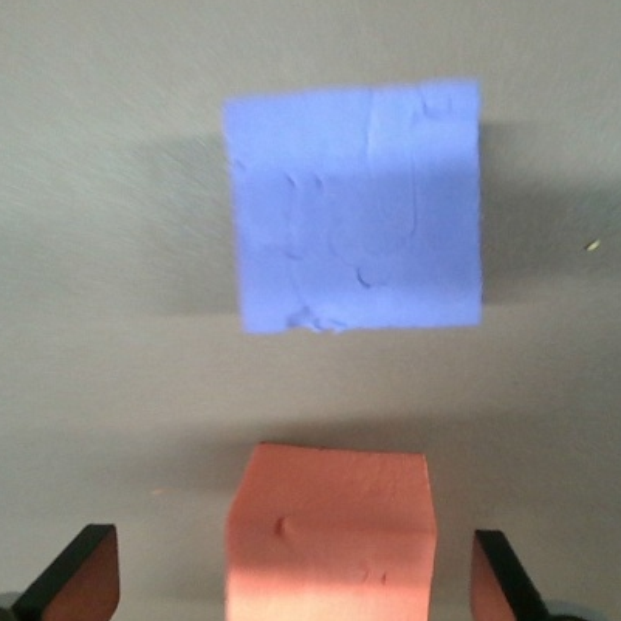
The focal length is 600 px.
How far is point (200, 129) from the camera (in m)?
0.201
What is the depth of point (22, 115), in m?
0.203
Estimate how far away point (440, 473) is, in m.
0.226
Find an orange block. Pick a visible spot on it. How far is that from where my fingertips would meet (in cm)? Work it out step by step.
Where the fingertips would meet: pixel (295, 563), depth ~ 16.4 cm
Orange block: pixel (329, 579), depth ~ 17.2 cm
Forward = object depth - fingertip depth = 17.2 - 16.4 = 0.8 cm
Right of the fingertips ~ 0.9 cm
Down from the fingertips ~ 0.8 cm
Straight-line distance = sqrt(forward**2 + right**2 + down**2) = sqrt(0.8**2 + 0.9**2 + 0.8**2) = 1.4 cm
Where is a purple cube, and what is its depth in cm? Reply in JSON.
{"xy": [358, 208], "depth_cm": 14.9}
